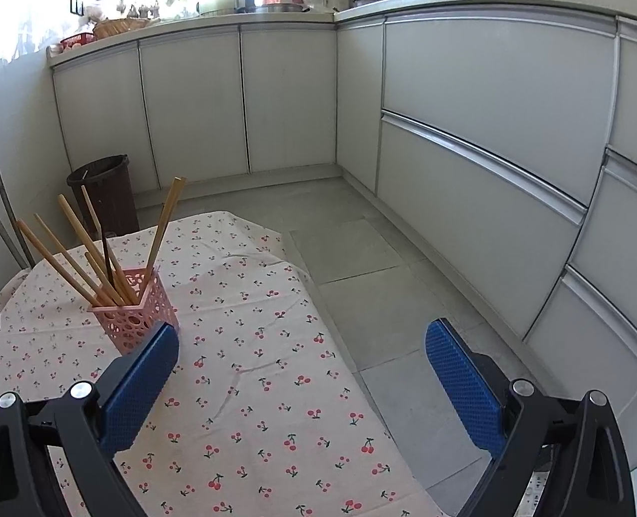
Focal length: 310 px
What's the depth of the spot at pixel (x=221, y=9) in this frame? About 1.118 m.
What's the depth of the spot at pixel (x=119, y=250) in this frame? About 0.514 m.
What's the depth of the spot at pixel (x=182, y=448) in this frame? About 0.251 m.
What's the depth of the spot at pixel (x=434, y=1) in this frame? About 0.497 m.
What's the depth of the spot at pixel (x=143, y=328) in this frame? About 0.296 m.
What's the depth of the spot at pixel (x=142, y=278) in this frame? About 0.336 m.
